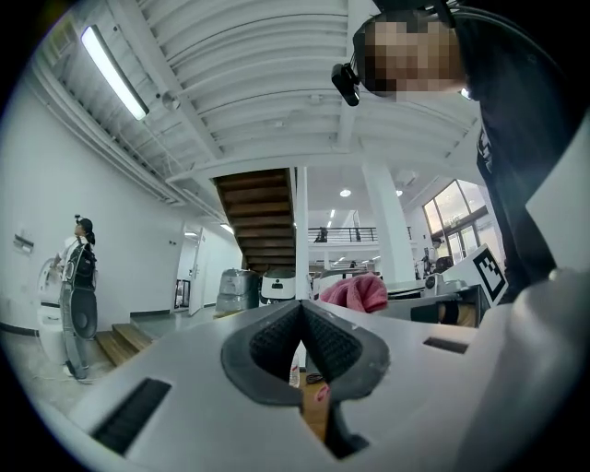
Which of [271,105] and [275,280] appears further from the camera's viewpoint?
[275,280]

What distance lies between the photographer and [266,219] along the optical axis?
260.0cm

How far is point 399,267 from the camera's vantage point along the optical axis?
105.7cm

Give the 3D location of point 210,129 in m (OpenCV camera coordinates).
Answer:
(-1.130, -1.335, 1.379)

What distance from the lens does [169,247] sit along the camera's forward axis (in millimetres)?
2351

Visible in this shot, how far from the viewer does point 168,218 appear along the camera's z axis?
2329 millimetres

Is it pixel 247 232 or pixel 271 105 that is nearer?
pixel 271 105

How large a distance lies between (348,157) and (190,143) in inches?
86.52

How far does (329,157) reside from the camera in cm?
162.4

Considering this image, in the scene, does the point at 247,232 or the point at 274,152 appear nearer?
the point at 274,152

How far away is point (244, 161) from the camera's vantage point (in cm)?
168.2

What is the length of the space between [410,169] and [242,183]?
2.653 meters

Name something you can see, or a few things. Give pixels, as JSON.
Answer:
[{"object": "cloth", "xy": [355, 292]}]

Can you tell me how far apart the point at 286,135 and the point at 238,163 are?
2.438 ft

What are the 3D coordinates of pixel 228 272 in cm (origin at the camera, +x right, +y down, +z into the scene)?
(-120.9, 68.9, 221.1)

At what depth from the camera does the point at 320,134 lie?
5.208ft

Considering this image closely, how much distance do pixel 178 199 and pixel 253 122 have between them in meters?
2.091

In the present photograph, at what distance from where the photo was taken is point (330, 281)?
62.10 inches
